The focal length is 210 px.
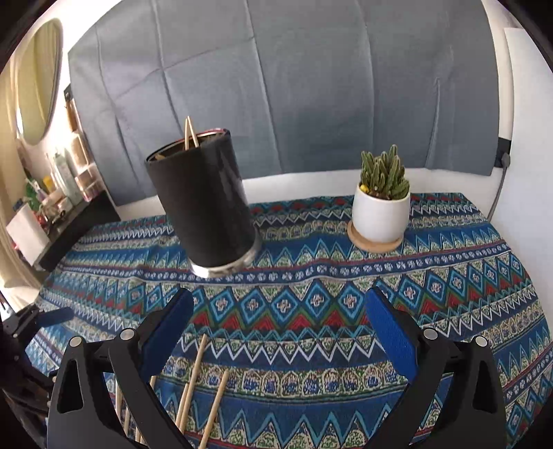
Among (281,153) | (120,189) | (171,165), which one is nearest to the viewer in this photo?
(171,165)

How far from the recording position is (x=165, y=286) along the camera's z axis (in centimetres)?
26.5

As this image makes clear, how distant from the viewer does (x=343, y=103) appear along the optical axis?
1.113 feet

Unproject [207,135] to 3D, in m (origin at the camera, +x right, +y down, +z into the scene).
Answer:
(-0.090, -0.124, 0.252)

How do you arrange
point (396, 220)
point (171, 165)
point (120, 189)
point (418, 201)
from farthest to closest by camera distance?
point (120, 189)
point (418, 201)
point (396, 220)
point (171, 165)

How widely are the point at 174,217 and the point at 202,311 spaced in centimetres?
11.5

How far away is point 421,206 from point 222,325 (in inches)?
14.09

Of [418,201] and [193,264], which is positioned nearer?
[193,264]

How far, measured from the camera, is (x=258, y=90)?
344 mm

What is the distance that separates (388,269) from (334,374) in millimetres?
139

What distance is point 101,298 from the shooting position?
258mm

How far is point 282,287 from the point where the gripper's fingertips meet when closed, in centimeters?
11.6

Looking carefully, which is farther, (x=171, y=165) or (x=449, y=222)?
(x=449, y=222)

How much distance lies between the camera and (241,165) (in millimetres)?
456

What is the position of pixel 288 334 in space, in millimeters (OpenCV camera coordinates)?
(13, 103, 191)

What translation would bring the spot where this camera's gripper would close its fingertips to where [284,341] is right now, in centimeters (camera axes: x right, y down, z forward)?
(0.7, 7.1, 5.7)

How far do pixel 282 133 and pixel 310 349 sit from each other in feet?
1.24

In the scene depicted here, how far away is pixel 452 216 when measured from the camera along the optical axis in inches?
10.80

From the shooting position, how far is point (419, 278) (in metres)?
0.21

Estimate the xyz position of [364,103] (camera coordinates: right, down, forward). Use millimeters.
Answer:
(171, -243, 332)

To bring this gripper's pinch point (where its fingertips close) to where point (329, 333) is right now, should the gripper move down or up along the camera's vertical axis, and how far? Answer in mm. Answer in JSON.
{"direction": "down", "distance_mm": 63}

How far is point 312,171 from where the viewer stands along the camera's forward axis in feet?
1.47

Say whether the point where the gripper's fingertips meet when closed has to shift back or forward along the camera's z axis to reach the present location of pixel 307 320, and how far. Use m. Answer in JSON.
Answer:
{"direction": "forward", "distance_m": 0.070}

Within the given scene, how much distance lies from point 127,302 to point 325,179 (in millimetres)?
443

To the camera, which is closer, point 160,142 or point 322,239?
point 322,239

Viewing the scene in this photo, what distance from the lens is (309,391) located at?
143mm

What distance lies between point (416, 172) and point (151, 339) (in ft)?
1.75
